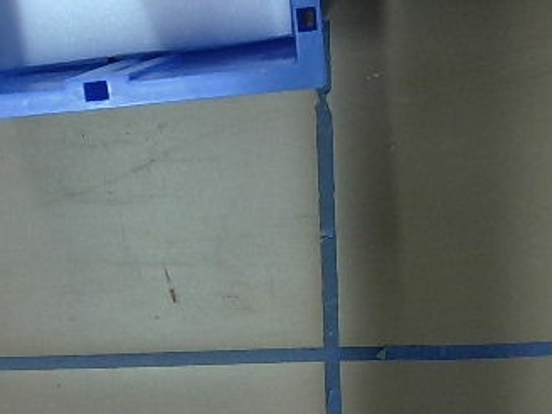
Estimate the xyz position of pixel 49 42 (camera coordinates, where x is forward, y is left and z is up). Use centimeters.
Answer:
(43.8, 12.8, 9.3)

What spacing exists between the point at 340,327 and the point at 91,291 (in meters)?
0.17

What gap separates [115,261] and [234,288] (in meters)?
0.08

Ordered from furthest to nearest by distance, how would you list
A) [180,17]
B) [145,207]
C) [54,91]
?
[145,207]
[180,17]
[54,91]

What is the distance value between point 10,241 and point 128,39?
0.17m

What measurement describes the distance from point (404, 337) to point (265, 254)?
0.347 feet

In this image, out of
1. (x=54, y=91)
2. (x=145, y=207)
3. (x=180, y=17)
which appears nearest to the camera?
(x=54, y=91)

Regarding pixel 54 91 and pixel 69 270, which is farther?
pixel 69 270

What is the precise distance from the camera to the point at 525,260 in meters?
0.49

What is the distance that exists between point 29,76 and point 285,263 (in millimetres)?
194

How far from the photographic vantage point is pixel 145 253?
19.97 inches

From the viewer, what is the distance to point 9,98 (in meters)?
0.34

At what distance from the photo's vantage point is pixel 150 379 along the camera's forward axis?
1.739 feet

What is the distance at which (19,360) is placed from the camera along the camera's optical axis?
20.97 inches

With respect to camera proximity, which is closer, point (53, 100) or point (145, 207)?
point (53, 100)

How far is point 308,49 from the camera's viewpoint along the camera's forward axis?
32.7cm

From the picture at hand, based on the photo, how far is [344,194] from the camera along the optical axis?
0.49m

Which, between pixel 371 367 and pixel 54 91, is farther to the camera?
pixel 371 367

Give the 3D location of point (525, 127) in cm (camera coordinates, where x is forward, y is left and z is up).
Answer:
(47.1, -15.2, 4.9)

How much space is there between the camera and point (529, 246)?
19.30 inches

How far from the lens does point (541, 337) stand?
0.51 metres

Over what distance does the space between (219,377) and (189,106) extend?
18.3cm

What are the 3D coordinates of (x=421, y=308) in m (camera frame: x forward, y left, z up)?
(0.505, -0.094, -0.065)
